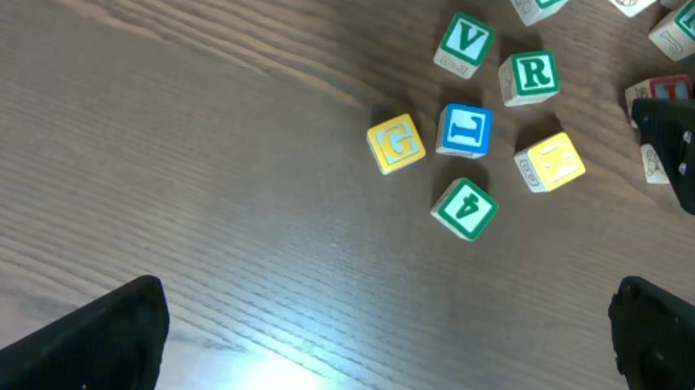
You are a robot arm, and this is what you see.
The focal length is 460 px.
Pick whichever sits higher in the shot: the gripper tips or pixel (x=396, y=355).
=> the gripper tips
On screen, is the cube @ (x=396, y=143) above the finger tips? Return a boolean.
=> true
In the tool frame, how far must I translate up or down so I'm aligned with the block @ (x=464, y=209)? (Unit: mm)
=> down by 97 millimeters
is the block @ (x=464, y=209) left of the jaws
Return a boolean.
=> false
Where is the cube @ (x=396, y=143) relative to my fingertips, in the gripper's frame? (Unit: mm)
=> right by 8 millimeters / down by 60 millimeters / forward by 197 millimeters
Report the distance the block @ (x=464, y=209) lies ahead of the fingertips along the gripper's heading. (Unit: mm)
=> about 176 millimeters
